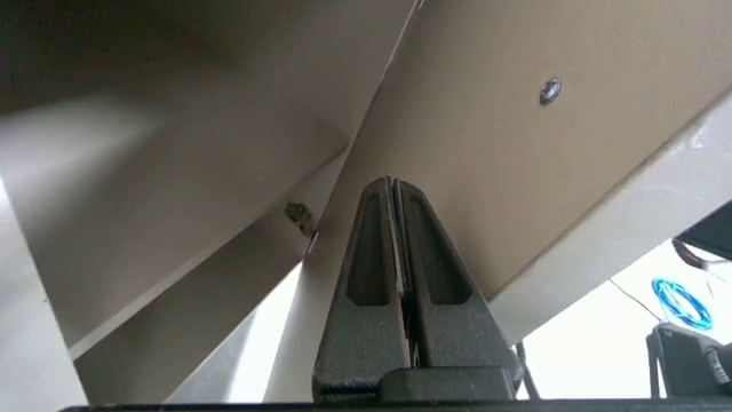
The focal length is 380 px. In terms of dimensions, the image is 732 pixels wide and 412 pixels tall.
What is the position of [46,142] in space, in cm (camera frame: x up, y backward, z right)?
(6.3, -34.6, -30.1)

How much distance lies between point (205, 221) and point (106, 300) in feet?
0.34

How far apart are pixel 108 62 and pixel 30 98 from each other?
0.11m

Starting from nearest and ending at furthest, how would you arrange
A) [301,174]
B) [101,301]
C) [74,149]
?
[101,301] → [74,149] → [301,174]

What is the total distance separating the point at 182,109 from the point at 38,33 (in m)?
0.20

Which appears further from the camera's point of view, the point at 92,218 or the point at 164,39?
the point at 164,39

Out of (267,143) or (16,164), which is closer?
(16,164)

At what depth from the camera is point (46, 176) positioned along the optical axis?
322 mm

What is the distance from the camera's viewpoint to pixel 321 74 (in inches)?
19.84

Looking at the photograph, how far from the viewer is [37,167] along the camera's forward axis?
32.5 cm

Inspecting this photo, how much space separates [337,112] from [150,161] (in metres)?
0.25

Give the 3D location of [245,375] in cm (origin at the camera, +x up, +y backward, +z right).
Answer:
(-30.0, -66.6, -21.7)

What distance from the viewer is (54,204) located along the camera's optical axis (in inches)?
12.12

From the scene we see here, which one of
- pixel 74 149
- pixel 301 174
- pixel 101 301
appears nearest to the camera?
pixel 101 301

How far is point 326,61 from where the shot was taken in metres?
0.49

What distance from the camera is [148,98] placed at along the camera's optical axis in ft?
1.44

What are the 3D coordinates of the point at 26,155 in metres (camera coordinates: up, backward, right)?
(0.049, -0.330, -0.304)

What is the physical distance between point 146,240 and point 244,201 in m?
0.10

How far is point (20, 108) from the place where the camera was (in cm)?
36.2

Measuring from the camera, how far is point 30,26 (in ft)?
1.49

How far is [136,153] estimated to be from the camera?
376 millimetres

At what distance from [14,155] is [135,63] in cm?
20.4

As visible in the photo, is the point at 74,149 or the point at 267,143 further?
the point at 267,143
